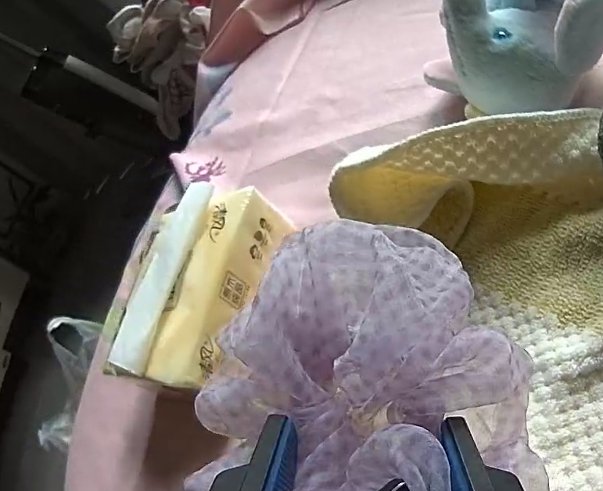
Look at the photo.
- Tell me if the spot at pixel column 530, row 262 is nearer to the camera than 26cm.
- yes
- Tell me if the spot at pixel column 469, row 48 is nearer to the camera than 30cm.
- yes
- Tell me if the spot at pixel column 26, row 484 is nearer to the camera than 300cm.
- yes
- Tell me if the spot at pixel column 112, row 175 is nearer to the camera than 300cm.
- yes
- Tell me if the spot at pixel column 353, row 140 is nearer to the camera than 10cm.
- no
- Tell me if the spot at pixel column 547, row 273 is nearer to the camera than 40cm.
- yes
